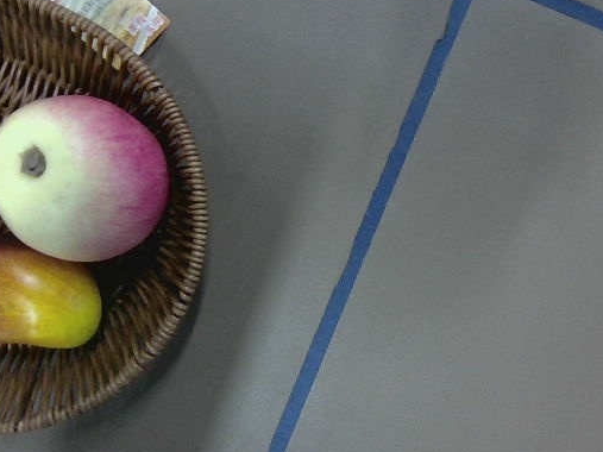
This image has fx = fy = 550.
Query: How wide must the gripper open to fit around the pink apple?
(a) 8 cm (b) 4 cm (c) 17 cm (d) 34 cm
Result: (a)
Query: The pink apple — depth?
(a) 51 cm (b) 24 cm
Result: (b)
